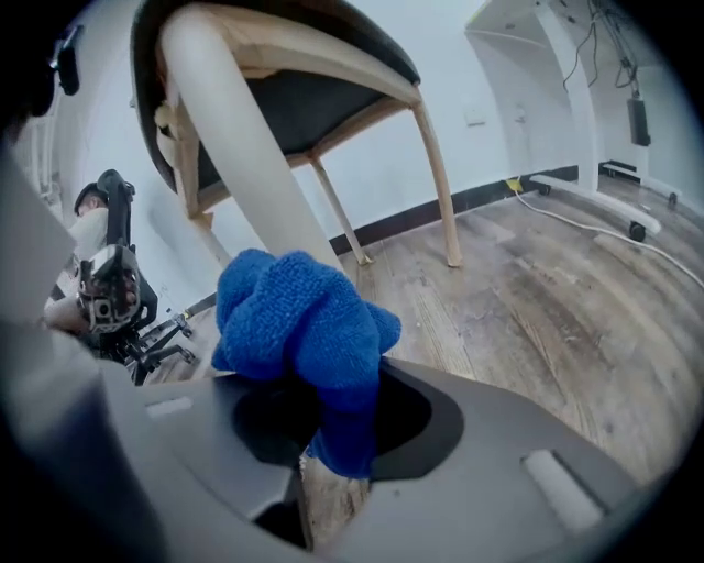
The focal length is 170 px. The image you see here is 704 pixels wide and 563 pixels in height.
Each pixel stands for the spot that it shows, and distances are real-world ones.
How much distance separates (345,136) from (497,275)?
18.35 inches

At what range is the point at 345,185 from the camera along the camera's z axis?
1.951 ft

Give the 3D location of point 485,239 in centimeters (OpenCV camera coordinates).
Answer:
(40.3, -11.3, 41.7)

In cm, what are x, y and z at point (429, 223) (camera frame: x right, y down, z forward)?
(32.5, -22.1, 64.3)

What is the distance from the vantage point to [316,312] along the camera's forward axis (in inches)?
2.86

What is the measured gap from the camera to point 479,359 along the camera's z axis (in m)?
0.20

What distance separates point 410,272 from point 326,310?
1.370 ft

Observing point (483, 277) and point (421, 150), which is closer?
point (483, 277)

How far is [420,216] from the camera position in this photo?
0.63m

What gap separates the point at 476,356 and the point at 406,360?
0.378 feet

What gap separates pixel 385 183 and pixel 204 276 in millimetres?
1196

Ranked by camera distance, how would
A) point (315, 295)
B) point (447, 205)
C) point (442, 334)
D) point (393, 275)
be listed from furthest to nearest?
point (393, 275), point (447, 205), point (442, 334), point (315, 295)

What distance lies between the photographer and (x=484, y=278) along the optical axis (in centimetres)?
31.7

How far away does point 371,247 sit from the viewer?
0.68 metres

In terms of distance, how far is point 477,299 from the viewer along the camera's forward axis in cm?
28.6

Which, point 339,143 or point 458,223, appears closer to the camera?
point 339,143

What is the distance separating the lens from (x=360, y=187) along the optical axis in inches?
23.49

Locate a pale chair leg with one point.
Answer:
[237, 166]
